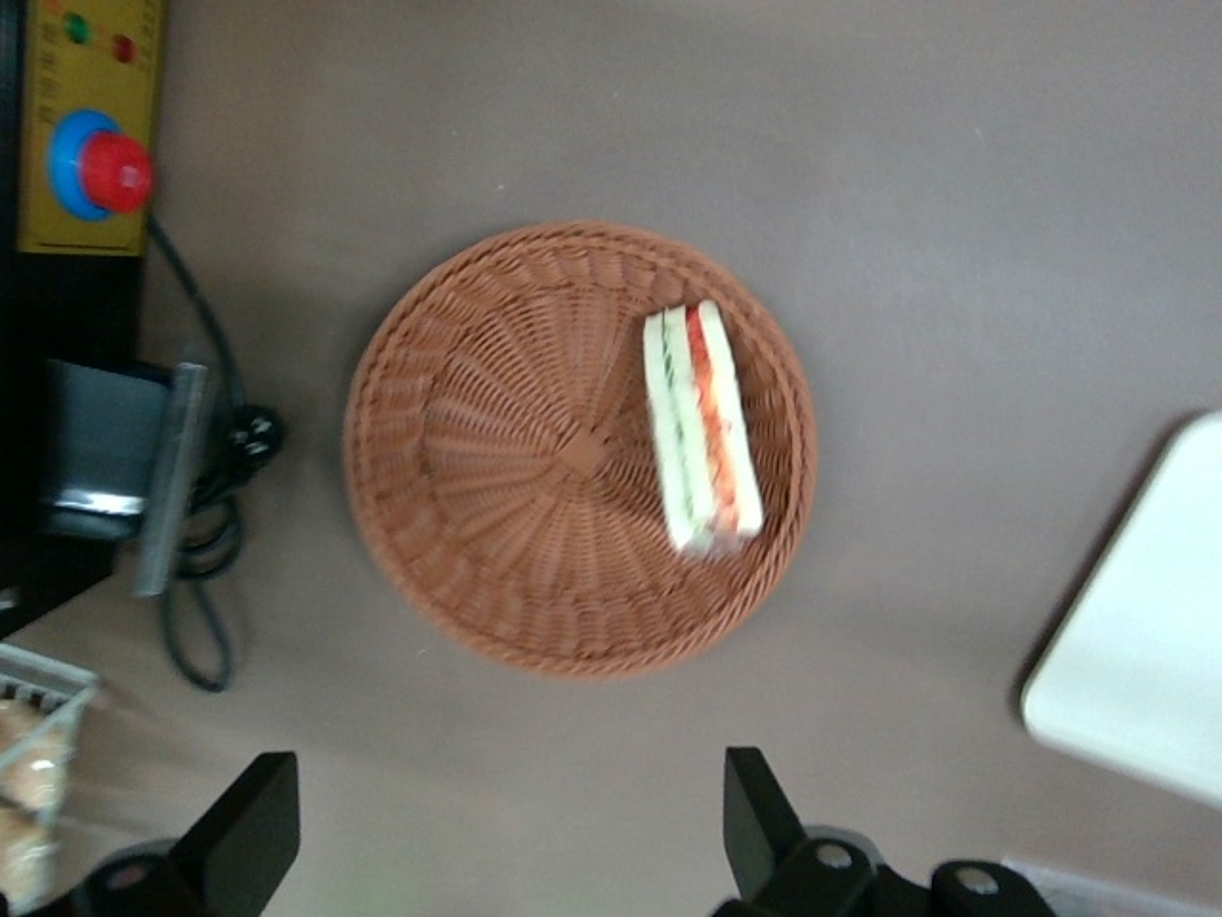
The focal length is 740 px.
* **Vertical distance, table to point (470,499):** 0.6 inches
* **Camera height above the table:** 19.5 inches
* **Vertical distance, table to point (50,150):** 3.7 inches
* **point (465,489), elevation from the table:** 0.6 inches
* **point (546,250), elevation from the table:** 1.6 inches
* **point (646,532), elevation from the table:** 0.6 inches
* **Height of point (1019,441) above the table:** 0.0 inches
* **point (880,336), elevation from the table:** 0.0 inches
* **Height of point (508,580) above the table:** 0.6 inches
